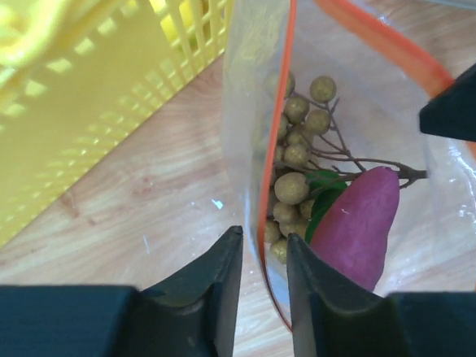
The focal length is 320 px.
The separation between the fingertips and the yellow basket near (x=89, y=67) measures 5.3 inches.
